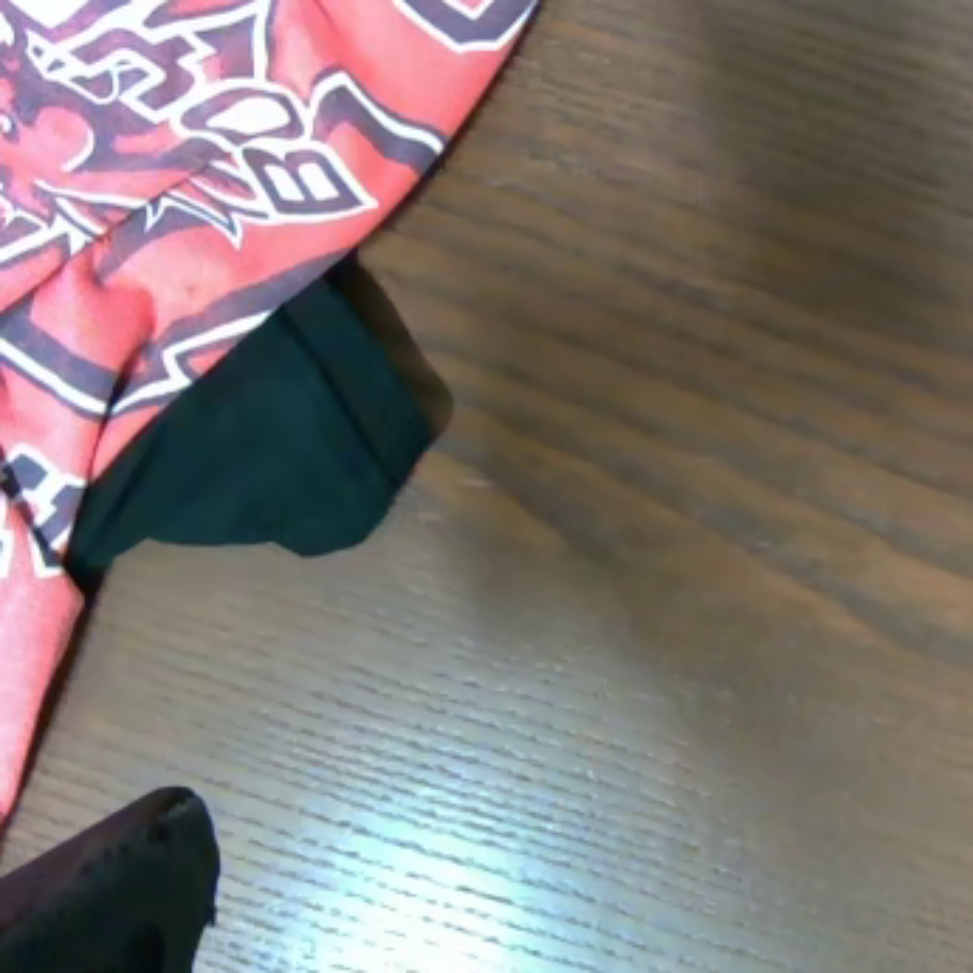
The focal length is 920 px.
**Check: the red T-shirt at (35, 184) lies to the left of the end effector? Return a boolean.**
True

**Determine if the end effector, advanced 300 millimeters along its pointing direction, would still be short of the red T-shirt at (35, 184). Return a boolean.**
False

